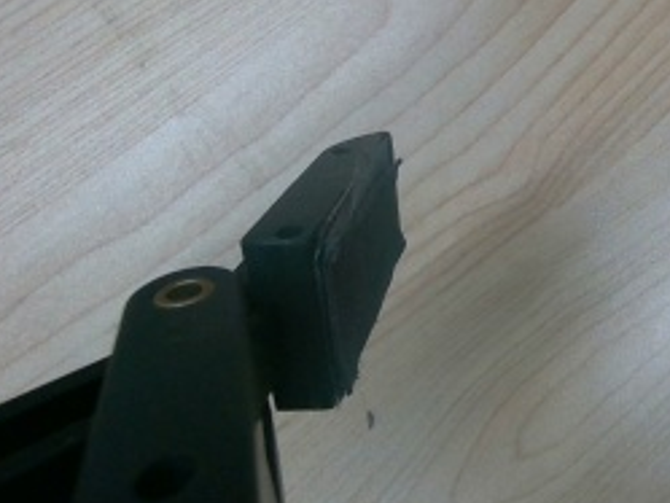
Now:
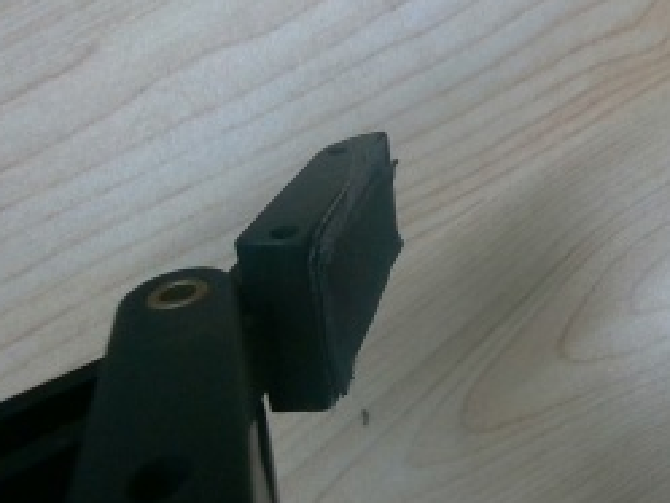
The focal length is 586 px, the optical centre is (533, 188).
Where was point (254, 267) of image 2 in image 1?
on the gripper
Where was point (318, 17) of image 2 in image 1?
[188, 205]
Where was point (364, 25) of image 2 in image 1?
[233, 207]
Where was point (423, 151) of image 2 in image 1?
hidden
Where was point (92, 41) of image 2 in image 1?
out of view
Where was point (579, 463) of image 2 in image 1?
out of view
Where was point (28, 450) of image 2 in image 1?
on the gripper
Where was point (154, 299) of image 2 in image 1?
on the gripper
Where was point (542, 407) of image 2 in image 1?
out of view
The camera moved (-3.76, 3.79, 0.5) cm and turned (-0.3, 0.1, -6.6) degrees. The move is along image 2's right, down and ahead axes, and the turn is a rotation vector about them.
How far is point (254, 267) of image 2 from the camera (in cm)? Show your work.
Same point in image 1: it moves with the camera, so can't triangulate
Estimated depth ≈ 7.4 cm
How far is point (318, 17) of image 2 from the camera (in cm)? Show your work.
Same point in image 1: (188, 205)
Lens distortion: small
With the camera's turn undone = (188, 205) rotated by (0.3, -0.1, 6.6) degrees = (187, 162)
Parallax in y = 162 − 17 = 145 px
Pixels from centre = 162 − 188 = -26 px
Depth = (focal length × move down − pixels from centre × move ahead) ÷ parallax = (586 × 3.79 − (-26) × 0.5) ÷ 145 = (2220.94 − (-13)) ÷ 145 = 2233.94 ÷ 145 = 15.4 cm
